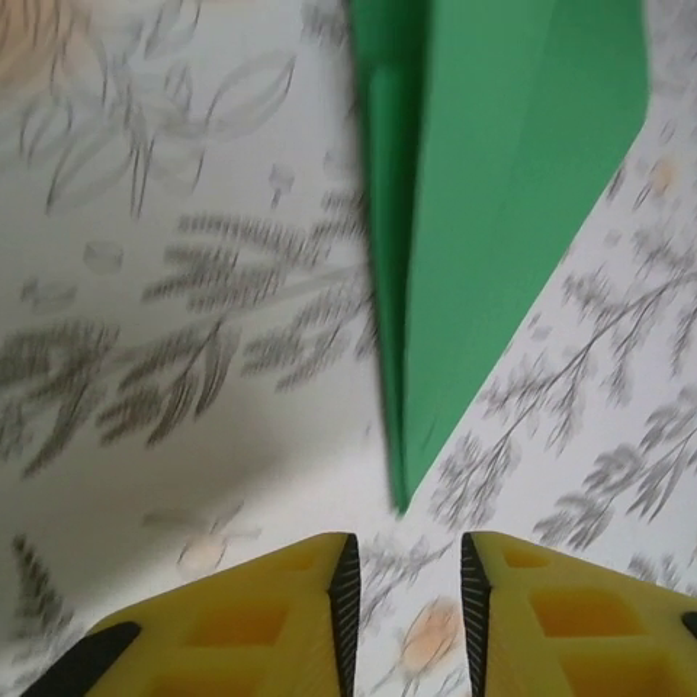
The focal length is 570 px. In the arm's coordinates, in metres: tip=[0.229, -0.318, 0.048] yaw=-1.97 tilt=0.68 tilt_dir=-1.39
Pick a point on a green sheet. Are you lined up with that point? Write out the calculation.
Green sheet: pixel (503, 116)
Where the gripper would land, going straight down: (323, 498)
Gap right in the picture ≈ 0.047 m
Gap up in the picture ≈ 0.085 m
Picture right, in the arm's axes = (cos(yaw), sin(yaw)) = (cos(-1.97), sin(-1.97)) = (-0.389, -0.921)
Picture up, in the arm's axes = (-sin(yaw), cos(yaw)) = (0.921, -0.389)
Move = gap right × picture right + gap up × picture up = 0.047 × (-0.389, -0.921) + 0.085 × (0.921, -0.389) = (0.060, -0.076) m
Goal = tip + move = (0.229, -0.318) + (0.060, -0.076) = (0.289, -0.394) m
Distance to move = √(0.060² + (-0.076)²) = 0.097 m
Lined up (within 0.02 m)? 0.097 ≥ 0.02, so no
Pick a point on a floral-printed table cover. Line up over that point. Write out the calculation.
Floral-printed table cover: pixel (154, 402)
Where the gripper would land, going straight down: (323, 498)
Gap right in the picture ≈ -0.032 m
Gap up in the picture ≈ 0.025 m
Picture right, in the arm's axes = (cos(yaw), sin(yaw)) = (cos(-1.97), sin(-1.97)) = (-0.389, -0.921)
Picture up, in the arm's axes = (-sin(yaw), cos(yaw)) = (0.921, -0.389)
Move = gap right × picture right + gap up × picture up = -0.032 × (-0.389, -0.921) + 0.025 × (0.921, -0.389) = (0.035, 0.020) m
Goal = tip + move = (0.229, -0.318) + (0.035, 0.020) = (0.264, -0.298) m
Distance to move = √(0.035² + 0.020²) = 0.040 m
Lined up to begin with (within 0.02 m)? 0.040 ≥ 0.02, so no
